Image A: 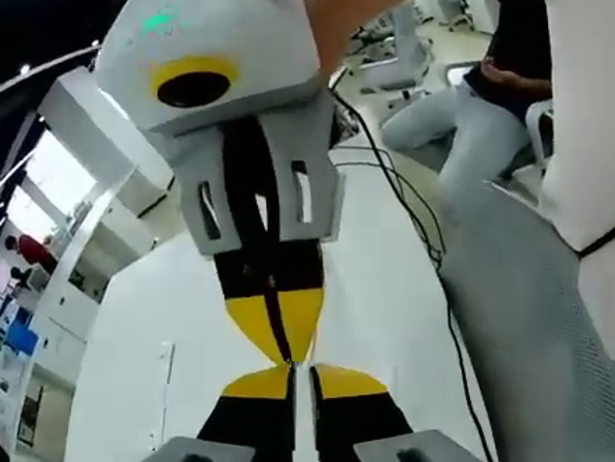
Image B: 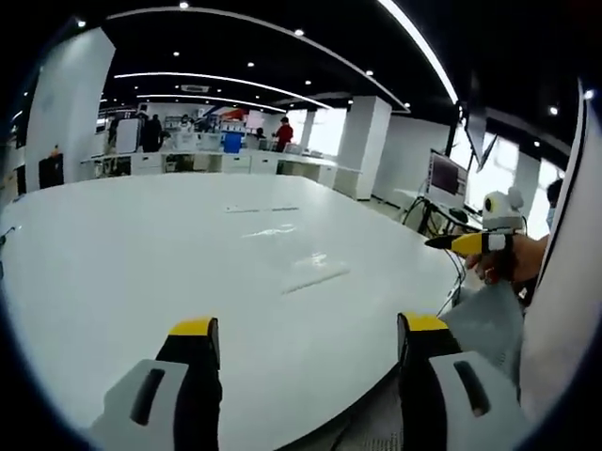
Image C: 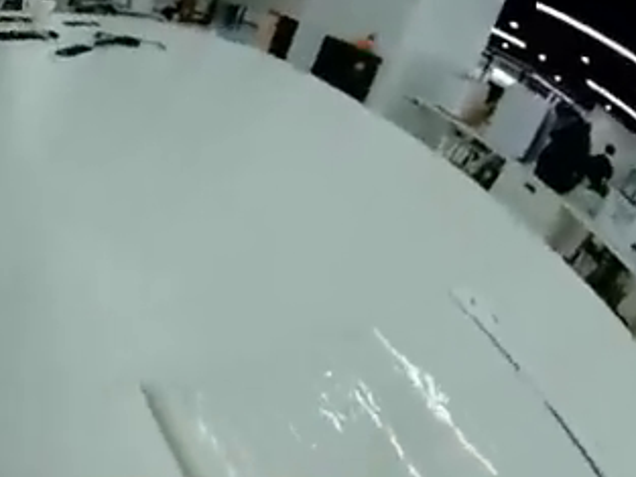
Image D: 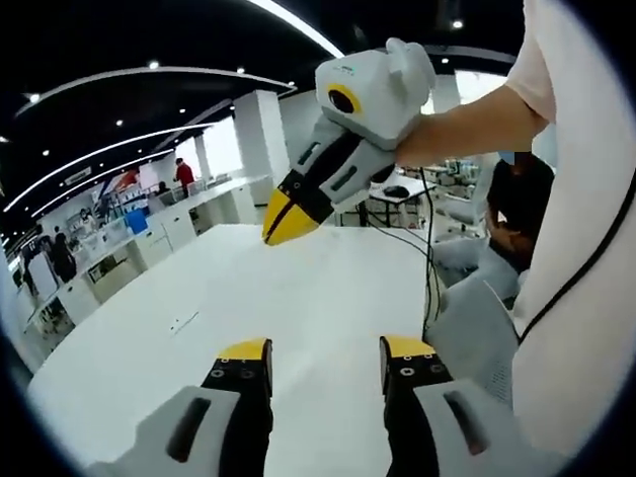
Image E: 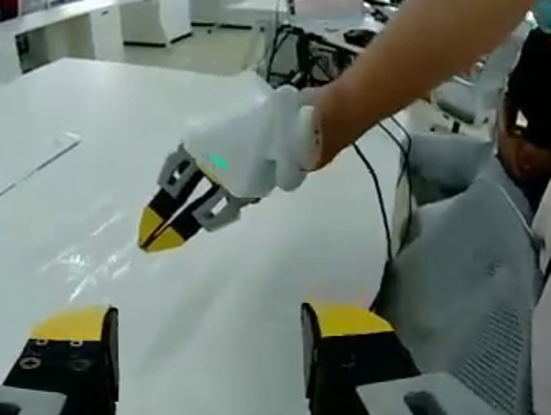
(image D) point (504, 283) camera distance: 0.616 m
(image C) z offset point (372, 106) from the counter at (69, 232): 2.459 m
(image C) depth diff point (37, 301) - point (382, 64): -2.431 m
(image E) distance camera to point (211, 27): 4.577 m
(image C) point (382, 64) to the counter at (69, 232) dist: 2.705 m
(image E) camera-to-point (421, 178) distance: 1.111 m
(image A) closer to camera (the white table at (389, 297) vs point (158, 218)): the white table at (389, 297)
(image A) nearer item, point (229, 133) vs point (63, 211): point (229, 133)
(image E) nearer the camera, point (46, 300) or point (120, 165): point (46, 300)
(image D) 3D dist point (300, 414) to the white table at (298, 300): 0.305 m
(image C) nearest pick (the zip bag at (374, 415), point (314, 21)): the zip bag at (374, 415)
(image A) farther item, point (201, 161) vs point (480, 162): point (480, 162)
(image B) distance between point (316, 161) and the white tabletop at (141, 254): 3.424 m
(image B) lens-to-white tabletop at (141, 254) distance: 0.300 m
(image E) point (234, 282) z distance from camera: 0.388 m
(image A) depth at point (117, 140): 3.364 m
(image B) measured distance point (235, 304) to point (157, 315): 0.125 m
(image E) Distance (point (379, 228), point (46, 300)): 0.427 m
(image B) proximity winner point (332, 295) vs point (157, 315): point (157, 315)
